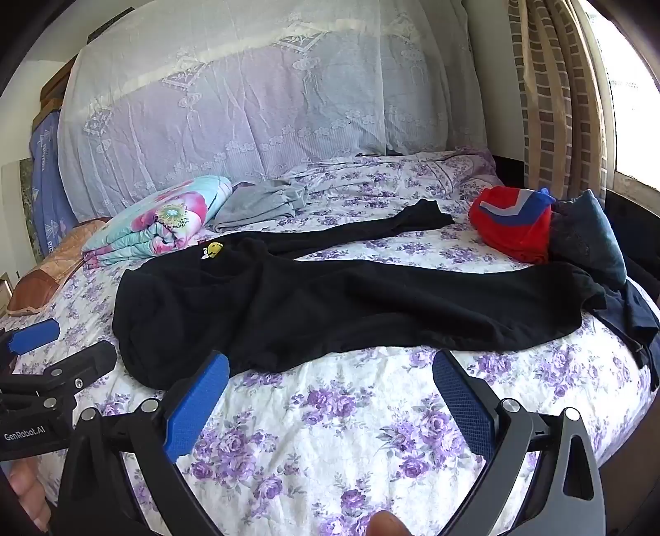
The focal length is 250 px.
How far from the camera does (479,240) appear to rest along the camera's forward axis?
46.1 centimetres

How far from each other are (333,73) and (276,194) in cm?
49.9

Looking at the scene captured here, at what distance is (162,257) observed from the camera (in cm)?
43.1

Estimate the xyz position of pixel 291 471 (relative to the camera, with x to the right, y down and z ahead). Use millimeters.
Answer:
(-28, 135, 141)

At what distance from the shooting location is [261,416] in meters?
0.18

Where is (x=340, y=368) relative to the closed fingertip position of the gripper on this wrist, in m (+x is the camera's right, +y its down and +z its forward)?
(0.007, 0.046, 0.099)

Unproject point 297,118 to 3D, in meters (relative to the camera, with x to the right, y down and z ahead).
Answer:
(-0.118, -0.562, 0.743)

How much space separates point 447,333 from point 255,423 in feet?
0.68

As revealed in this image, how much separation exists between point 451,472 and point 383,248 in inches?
15.25

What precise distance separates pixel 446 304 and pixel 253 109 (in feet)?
2.89

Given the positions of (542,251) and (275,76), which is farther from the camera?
(275,76)

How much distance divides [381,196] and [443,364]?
0.69 meters

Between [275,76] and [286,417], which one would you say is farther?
[275,76]

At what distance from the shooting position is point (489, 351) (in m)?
0.22

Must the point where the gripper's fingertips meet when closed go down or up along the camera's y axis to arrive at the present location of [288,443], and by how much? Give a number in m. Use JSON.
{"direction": "down", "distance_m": 0.087}

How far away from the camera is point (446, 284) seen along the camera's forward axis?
0.31 m

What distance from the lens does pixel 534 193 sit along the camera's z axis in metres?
0.32

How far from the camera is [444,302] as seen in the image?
0.26 meters

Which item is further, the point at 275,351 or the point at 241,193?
the point at 241,193

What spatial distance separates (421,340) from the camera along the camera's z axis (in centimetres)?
24.8

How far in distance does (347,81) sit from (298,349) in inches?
33.89

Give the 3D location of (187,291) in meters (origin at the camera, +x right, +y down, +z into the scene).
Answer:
(-0.218, 0.016, 0.339)

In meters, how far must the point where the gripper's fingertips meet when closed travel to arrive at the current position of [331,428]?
0.09

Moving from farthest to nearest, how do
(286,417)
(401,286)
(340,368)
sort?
(401,286), (340,368), (286,417)

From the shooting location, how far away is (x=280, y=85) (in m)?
0.68

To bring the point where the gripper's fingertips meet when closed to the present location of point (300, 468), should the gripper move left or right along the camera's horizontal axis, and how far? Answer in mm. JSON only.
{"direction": "left", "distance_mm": 23}

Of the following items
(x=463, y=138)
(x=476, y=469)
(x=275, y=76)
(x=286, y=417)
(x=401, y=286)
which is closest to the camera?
(x=476, y=469)
